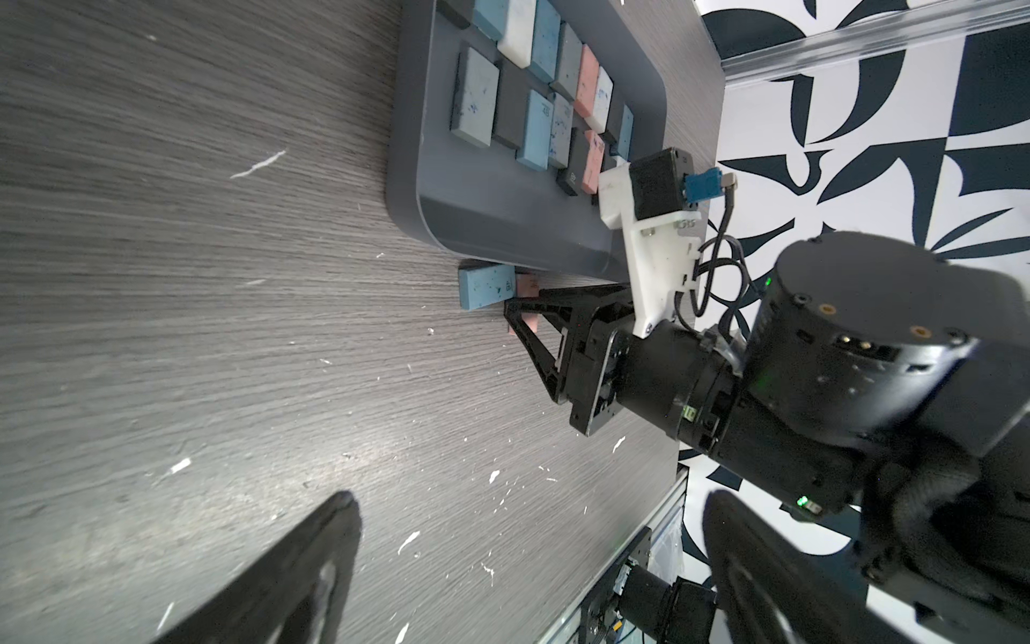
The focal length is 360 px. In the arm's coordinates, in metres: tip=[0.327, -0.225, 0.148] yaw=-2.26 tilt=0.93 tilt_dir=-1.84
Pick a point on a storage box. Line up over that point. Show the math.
Storage box: pixel (489, 224)
Spot straight below the gripper: (317, 395)
Gap right in the picture ~ 0.114 m
Gap up in the picture ~ 0.085 m
Picture right, in the arm's axes = (cos(yaw), sin(yaw)) = (cos(-2.26), sin(-2.26)) = (-0.636, -0.772)
Picture up, in the arm's axes = (-sin(yaw), cos(yaw)) = (0.772, -0.636)
Move = gap right * picture right + gap up * picture up = 0.114 * (-0.636, -0.772) + 0.085 * (0.772, -0.636) = (-0.007, -0.142) m
Goal = tip + move = (0.327, -0.225) + (-0.007, -0.142) = (0.320, -0.367) m
Length of the move = sqrt((-0.007)**2 + (-0.142)**2) = 0.142 m
Lined up to begin with (within 0.02 m)? 0.142 >= 0.02, so no
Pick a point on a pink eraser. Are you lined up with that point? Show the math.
Pink eraser: pixel (527, 283)
Spot straight below the gripper: (317, 395)
Gap right in the picture ~ 0.155 m
Gap up in the picture ~ 0.045 m
Picture right, in the arm's axes = (cos(yaw), sin(yaw)) = (cos(-2.26), sin(-2.26)) = (-0.636, -0.772)
Picture up, in the arm's axes = (-sin(yaw), cos(yaw)) = (0.772, -0.636)
Move = gap right * picture right + gap up * picture up = 0.155 * (-0.636, -0.772) + 0.045 * (0.772, -0.636) = (-0.064, -0.148) m
Goal = tip + move = (0.327, -0.225) + (-0.064, -0.148) = (0.263, -0.373) m
Length of the move = sqrt((-0.064)**2 + (-0.148)**2) = 0.161 m
Lined up (within 0.02 m)? 0.161 >= 0.02, so no
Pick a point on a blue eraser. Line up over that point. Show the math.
Blue eraser: pixel (484, 285)
Spot straight below the gripper: (317, 395)
Gap right in the picture ~ 0.103 m
Gap up in the picture ~ 0.046 m
Picture right, in the arm's axes = (cos(yaw), sin(yaw)) = (cos(-2.26), sin(-2.26)) = (-0.636, -0.772)
Picture up, in the arm's axes = (-sin(yaw), cos(yaw)) = (0.772, -0.636)
Move = gap right * picture right + gap up * picture up = 0.103 * (-0.636, -0.772) + 0.046 * (0.772, -0.636) = (-0.030, -0.109) m
Goal = tip + move = (0.327, -0.225) + (-0.030, -0.109) = (0.297, -0.334) m
Length of the move = sqrt((-0.030)**2 + (-0.109)**2) = 0.113 m
Lined up to begin with (within 0.02 m)? 0.113 >= 0.02, so no
